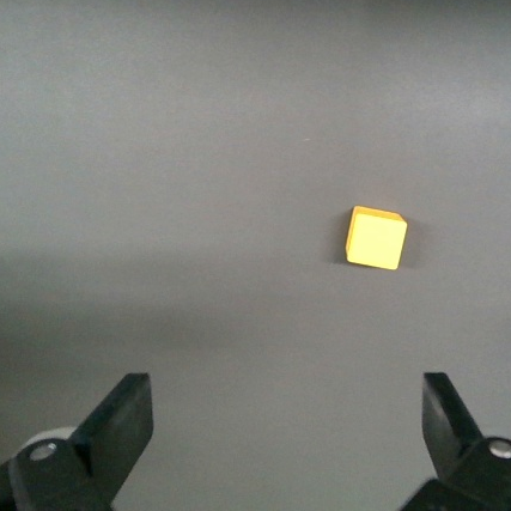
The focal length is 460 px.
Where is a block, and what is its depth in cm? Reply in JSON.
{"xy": [378, 230], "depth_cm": 45.5}
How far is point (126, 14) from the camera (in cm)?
47.3
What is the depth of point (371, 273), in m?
0.516
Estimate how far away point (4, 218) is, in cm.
51.7
